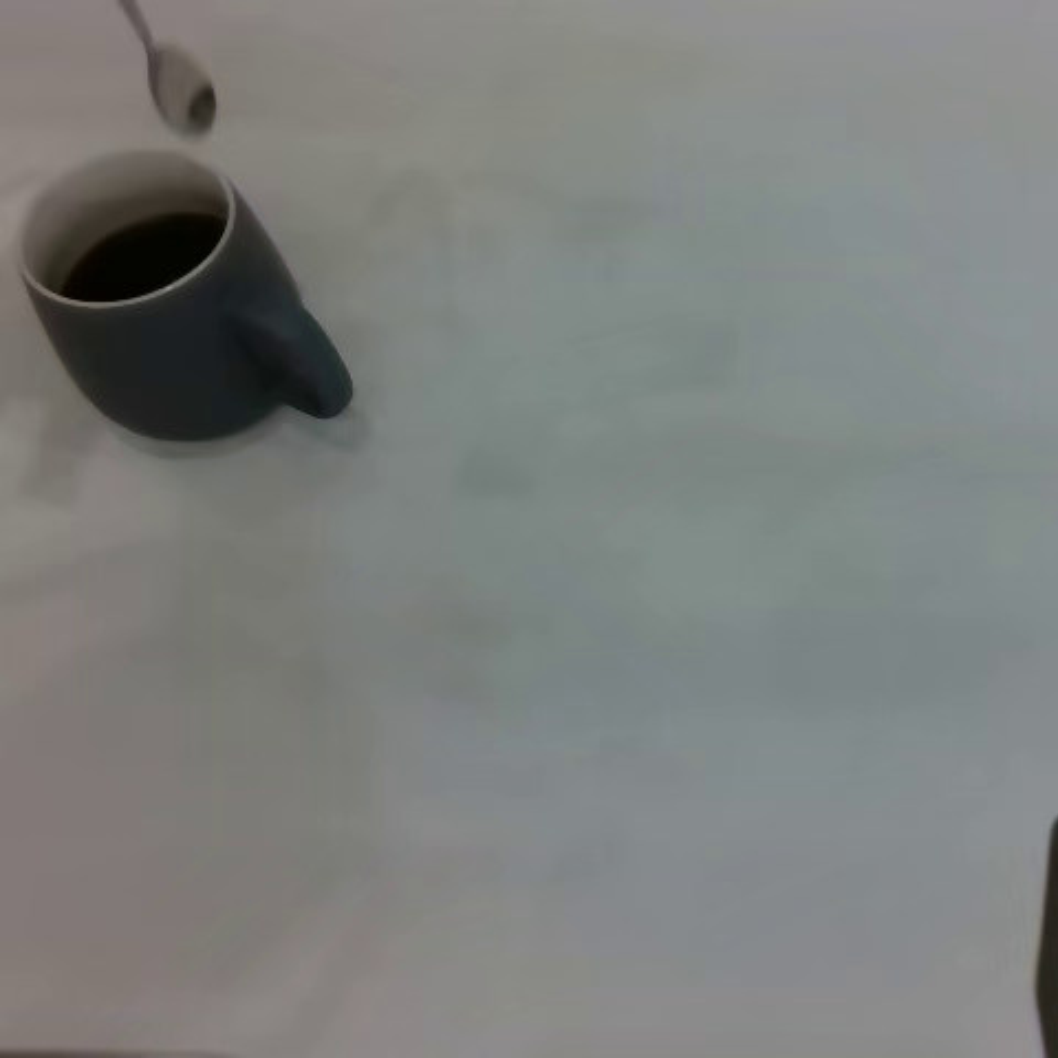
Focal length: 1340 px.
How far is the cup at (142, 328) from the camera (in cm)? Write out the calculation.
Real size ≈ 9.6 cm
Edges: (69, 372), (276, 249)
Size in pixels = √((276 − 69)² + (372 − 249)²) = 241 px
Distance from the camera = focal length × real size ÷ size in pixels = 1340 × 9.6 ÷ 241 = 53.4 cm
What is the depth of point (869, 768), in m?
0.502
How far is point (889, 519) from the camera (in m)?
0.556
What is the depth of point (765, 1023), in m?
0.456
